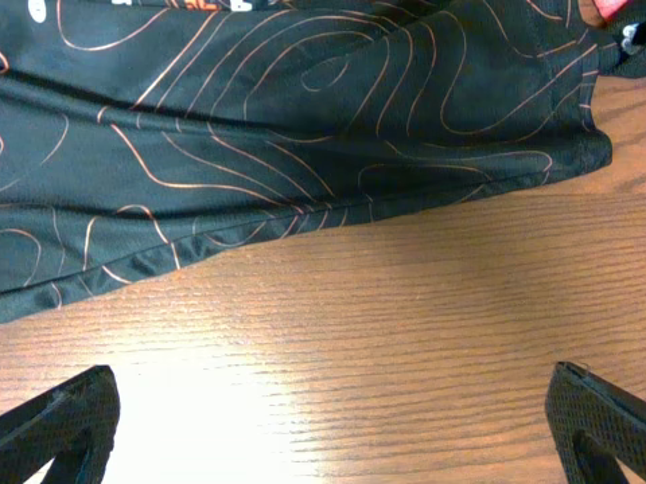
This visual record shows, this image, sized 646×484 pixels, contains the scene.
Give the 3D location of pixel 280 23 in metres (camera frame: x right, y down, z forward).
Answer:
(-0.024, -0.122, 0.243)

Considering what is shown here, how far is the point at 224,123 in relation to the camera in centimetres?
23.7

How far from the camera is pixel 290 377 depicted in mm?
232

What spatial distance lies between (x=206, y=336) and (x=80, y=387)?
14.9cm

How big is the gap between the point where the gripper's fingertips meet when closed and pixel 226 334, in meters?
0.146

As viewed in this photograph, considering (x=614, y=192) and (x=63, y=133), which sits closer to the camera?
(x=63, y=133)

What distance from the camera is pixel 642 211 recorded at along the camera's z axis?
0.256 meters

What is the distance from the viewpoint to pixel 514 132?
0.251 meters

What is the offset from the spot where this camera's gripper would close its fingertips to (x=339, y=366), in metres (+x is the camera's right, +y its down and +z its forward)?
(0.008, 0.032, 0.140)

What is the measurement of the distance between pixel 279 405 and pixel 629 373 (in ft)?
0.663

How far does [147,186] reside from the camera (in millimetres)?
231

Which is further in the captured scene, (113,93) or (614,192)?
(614,192)

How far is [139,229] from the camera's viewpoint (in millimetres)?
230

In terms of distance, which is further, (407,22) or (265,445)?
(407,22)

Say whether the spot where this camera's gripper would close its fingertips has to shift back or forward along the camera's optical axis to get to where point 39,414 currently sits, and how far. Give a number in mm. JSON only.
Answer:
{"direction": "back", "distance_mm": 22}

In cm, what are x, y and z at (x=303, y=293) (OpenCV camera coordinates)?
(-1.0, 2.8, 23.6)

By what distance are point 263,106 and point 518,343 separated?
0.195 metres

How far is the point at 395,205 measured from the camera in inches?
9.55

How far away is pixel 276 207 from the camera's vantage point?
0.776 ft

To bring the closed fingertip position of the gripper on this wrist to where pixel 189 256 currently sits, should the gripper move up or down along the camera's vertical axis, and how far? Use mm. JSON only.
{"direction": "up", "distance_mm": 27}

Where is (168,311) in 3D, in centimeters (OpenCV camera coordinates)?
(-8.0, 3.6, 22.9)

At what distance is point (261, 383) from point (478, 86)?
0.674 feet

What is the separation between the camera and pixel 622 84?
0.261 meters

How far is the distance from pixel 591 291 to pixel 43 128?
1.036 ft

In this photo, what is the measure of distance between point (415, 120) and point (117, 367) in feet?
0.682
